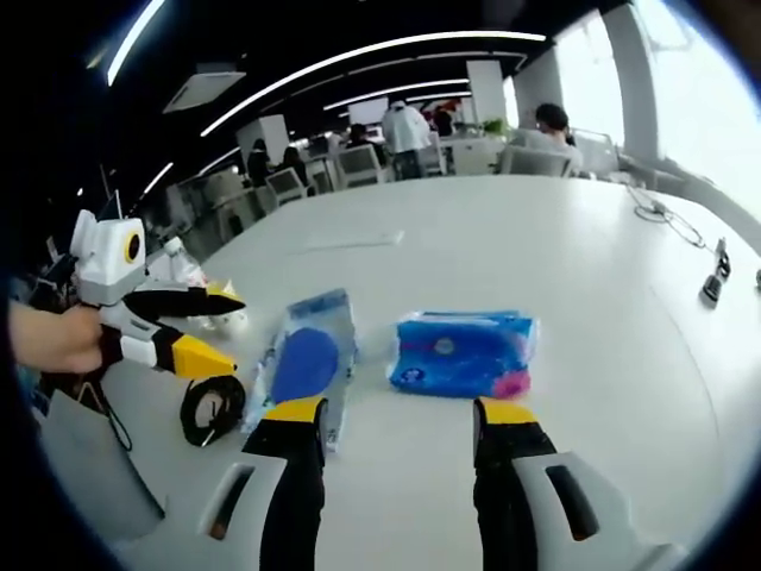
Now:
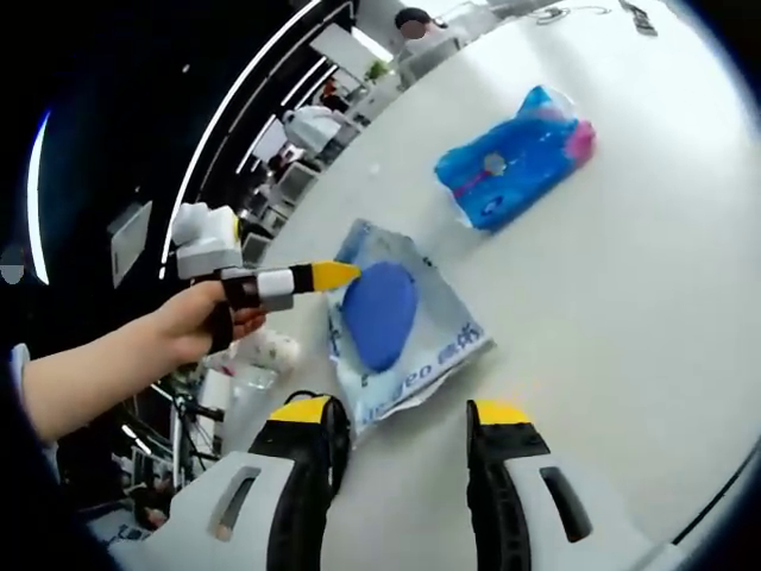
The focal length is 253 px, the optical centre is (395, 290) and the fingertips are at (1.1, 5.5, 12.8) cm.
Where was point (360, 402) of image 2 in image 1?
[255, 413]
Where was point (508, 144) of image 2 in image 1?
[464, 342]
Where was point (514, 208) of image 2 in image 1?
[424, 390]
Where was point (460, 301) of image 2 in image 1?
[341, 415]
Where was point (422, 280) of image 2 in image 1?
[338, 377]
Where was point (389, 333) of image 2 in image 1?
[295, 388]
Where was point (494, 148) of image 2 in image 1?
[450, 336]
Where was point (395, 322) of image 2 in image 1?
[304, 386]
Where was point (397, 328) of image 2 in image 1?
[302, 391]
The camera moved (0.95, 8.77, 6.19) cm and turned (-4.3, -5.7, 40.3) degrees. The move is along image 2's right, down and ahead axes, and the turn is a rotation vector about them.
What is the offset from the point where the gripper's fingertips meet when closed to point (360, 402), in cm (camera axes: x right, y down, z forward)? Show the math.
Same point in image 1: (255, 413)
Lens distortion: too large to triangulate
Estimated depth ≈ 16.2 cm
Right of the camera ≈ -2.4 cm
Down from the camera ≈ 7.8 cm
Offset = (right, down, depth) − fingertips = (-2.4, 7.8, 16.2) − (1.1, 5.5, 12.8) = (-3.5, 2.3, 3.4) cm
Between the fingers? no
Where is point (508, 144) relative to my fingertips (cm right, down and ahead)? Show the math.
Same point in image 1: (464, 342)
Lens distortion: too large to triangulate
Estimated depth ≈ 16.3 cm
Right of the camera ≈ 9.0 cm
Down from the camera ≈ -11.7 cm
Offset = (right, down, depth) − fingertips = (9.0, -11.7, 16.3) − (1.1, 5.5, 12.8) = (7.9, -17.2, 3.5) cm
Between the fingers? no
